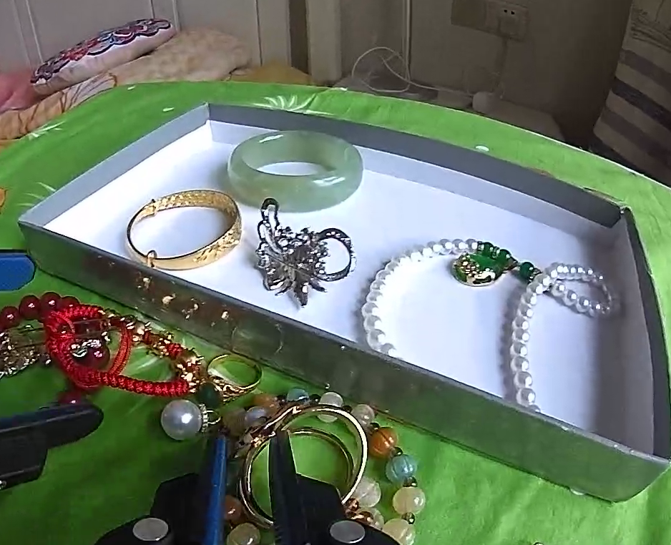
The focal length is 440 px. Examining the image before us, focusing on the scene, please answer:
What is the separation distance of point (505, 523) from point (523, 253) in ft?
0.47

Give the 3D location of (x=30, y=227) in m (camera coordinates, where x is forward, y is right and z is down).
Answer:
(0.171, -0.141, -0.026)

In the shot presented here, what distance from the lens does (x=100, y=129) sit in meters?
0.35

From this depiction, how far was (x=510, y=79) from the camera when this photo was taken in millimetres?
912

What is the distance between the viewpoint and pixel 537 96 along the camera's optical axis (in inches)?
35.85

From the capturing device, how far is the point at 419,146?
260 mm

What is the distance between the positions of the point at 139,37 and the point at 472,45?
2.447ft

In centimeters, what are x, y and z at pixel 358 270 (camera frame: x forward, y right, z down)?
(20.0, 1.0, -0.1)

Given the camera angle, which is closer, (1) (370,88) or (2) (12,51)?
(1) (370,88)

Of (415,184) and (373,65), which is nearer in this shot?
(415,184)

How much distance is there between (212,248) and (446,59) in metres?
0.95

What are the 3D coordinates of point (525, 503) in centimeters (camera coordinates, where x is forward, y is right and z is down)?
(12.3, 6.7, 7.2)

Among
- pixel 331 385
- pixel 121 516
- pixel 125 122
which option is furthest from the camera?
pixel 125 122

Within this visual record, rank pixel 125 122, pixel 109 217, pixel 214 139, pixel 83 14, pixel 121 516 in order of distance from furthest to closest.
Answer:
pixel 83 14 → pixel 125 122 → pixel 214 139 → pixel 109 217 → pixel 121 516

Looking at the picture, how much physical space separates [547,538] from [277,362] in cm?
11.4

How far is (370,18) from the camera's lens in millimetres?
930

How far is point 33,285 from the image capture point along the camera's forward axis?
18.7 cm

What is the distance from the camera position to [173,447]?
130 millimetres

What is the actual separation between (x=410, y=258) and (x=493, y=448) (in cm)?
9.6

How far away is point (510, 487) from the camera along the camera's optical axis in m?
0.13

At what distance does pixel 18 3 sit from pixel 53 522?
1716 mm

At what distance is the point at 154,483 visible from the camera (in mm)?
119

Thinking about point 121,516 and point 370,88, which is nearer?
point 121,516
